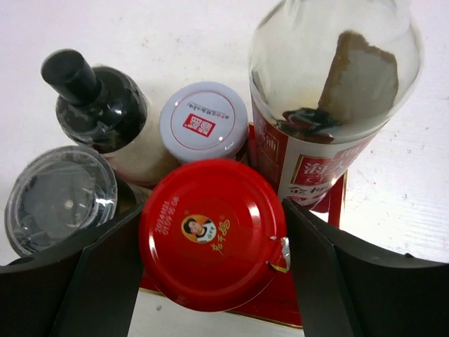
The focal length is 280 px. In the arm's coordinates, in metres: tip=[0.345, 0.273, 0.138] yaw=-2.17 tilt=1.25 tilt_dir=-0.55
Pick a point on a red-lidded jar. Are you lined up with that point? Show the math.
Red-lidded jar: pixel (214, 242)
Where the gripper would land if it went straight down: (216, 206)
Gap right in the picture ≈ 0.006 m
Gap up in the picture ≈ -0.023 m
Picture right, in the arm's axes = (cos(yaw), sin(yaw)) = (cos(-2.17), sin(-2.17)) = (-0.564, -0.826)
Picture up, in the arm's axes = (-sin(yaw), cos(yaw)) = (0.826, -0.564)
Move = gap right × picture right + gap up × picture up = 0.006 × (-0.564, -0.826) + (-0.023) × (0.826, -0.564) = (-0.022, 0.008) m
New position = tip + move = (0.345, 0.273) + (-0.022, 0.008) = (0.323, 0.281) m
Length of the move = √((-0.022)² + 0.008²) = 0.023 m
Lined up (within 0.02 m)? 0.023 ≥ 0.02, so no
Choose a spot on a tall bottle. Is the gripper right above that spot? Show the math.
Tall bottle: pixel (331, 109)
Where the gripper would land if it went straight down: (216, 206)
Gap right in the picture ≈ 0.053 m
Gap up in the picture ≈ 0.019 m
Picture right, in the arm's axes = (cos(yaw), sin(yaw)) = (cos(-2.17), sin(-2.17)) = (-0.564, -0.826)
Picture up, in the arm's axes = (-sin(yaw), cos(yaw)) = (0.826, -0.564)
Move = gap right × picture right + gap up × picture up = 0.053 × (-0.564, -0.826) + 0.019 × (0.826, -0.564) = (-0.014, -0.054) m
New position = tip + move = (0.345, 0.273) + (-0.014, -0.054) = (0.331, 0.219) m
Length of the move = √((-0.014)² + (-0.054)²) = 0.056 m
Lined up (within 0.02 m)? 0.056 ≥ 0.02, so no
